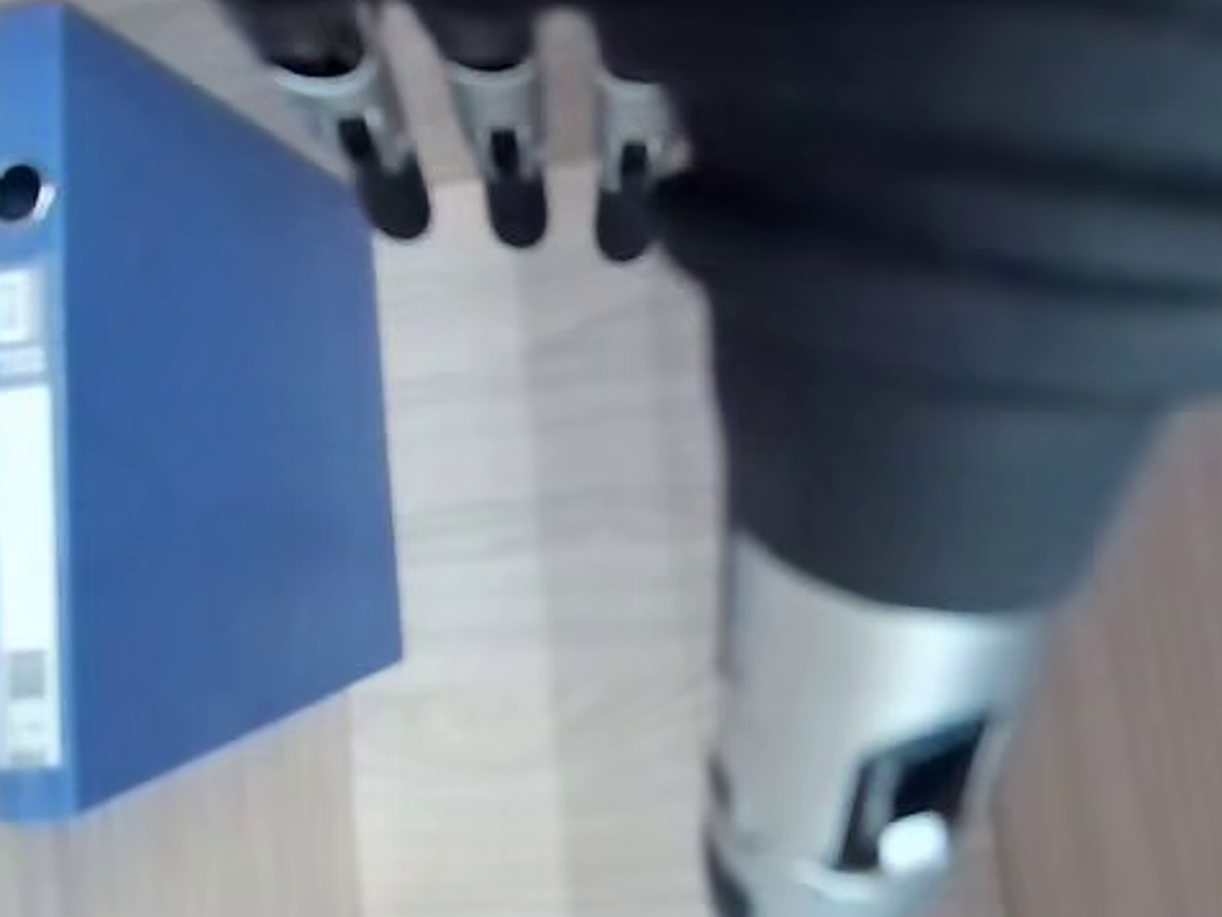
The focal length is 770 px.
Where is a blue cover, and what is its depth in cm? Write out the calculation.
Pixel: (195, 569)
Edge pixels: (179, 79), (196, 755)
Span in pixels = √((196 − 179)² + (755 − 79)²) = 676 px
Actual span ≈ 28.2 cm
Distance from the camera = focal length × actual span / span in pixels = 770 × 28.2 / 676 = 32.1 cm
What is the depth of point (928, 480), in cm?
5.7
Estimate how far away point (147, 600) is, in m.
0.296
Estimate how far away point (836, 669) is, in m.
0.064
